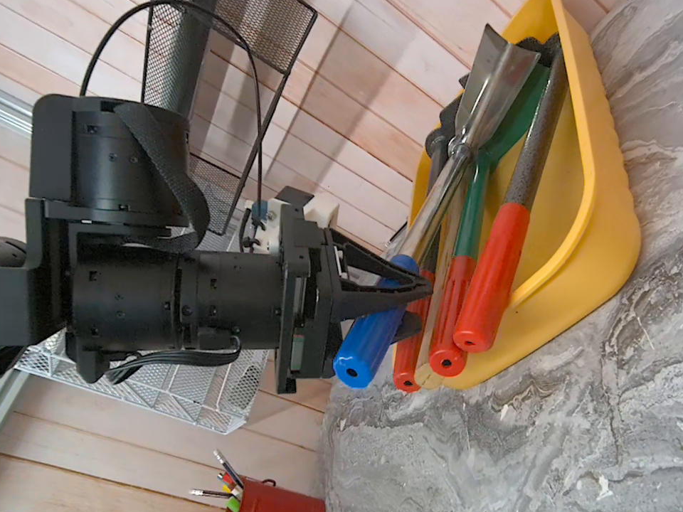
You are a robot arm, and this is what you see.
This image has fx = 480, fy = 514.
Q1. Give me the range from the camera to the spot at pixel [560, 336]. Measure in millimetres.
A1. 352 millimetres.

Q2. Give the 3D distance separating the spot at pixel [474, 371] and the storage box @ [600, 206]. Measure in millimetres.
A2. 172 millimetres.

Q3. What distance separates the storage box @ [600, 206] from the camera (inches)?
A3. 11.0 inches.

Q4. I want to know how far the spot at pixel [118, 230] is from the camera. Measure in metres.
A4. 0.282 metres.

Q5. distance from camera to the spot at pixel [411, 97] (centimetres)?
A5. 69.9 centimetres.

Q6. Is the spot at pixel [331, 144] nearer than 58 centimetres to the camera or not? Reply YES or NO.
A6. NO.

